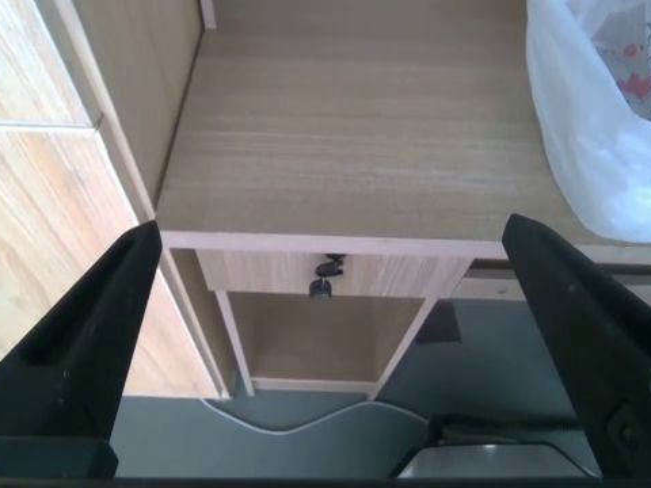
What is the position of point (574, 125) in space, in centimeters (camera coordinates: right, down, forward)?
(20.0, -9.6, 38.1)

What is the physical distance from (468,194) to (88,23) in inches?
13.09

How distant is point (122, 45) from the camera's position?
1.011 ft

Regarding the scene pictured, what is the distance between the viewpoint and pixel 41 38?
0.775ft

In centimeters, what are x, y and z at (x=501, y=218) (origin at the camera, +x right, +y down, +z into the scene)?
(15.5, -2.2, 41.3)

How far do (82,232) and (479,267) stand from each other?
1.306 ft

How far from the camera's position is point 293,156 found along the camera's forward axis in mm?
432

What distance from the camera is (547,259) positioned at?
11.5 cm

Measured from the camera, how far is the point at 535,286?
0.121m

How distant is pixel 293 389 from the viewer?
0.948 m

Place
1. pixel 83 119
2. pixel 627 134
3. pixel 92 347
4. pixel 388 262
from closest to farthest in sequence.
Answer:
pixel 92 347 < pixel 83 119 < pixel 627 134 < pixel 388 262

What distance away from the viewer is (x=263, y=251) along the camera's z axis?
41.6 centimetres

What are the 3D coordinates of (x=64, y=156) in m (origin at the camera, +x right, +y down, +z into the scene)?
(-0.190, -0.064, 0.308)

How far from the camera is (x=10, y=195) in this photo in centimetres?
34.2

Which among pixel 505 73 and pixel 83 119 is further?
pixel 505 73

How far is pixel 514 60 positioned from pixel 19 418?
606 mm

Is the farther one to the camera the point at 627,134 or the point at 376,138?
the point at 376,138

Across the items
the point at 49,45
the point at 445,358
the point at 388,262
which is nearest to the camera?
the point at 49,45

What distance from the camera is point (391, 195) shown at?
0.416 m

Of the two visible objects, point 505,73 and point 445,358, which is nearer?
point 505,73

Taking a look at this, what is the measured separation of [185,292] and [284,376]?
42.8 cm

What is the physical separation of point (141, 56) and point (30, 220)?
17.3 centimetres

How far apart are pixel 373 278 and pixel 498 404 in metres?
0.686
